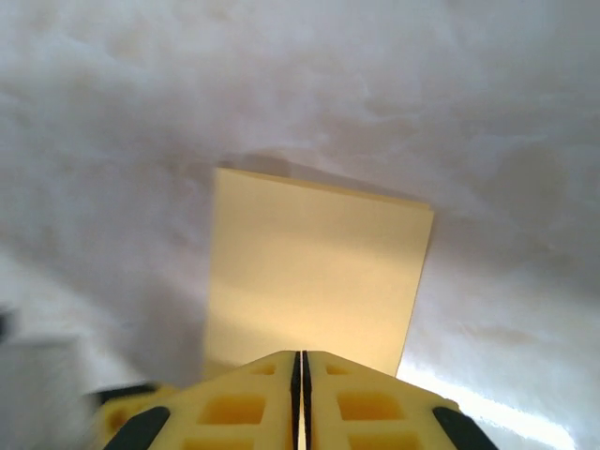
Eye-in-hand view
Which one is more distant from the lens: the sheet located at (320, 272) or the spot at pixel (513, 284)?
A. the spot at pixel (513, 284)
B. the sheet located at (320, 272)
B.
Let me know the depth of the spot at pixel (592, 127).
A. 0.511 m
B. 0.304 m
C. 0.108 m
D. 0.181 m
C.
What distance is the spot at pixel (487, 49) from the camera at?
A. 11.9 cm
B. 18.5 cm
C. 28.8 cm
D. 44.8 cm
A.
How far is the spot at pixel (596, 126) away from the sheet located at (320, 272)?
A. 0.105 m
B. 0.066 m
A.
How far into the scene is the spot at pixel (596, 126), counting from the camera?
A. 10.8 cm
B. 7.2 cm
A.
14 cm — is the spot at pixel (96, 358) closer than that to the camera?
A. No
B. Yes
A.
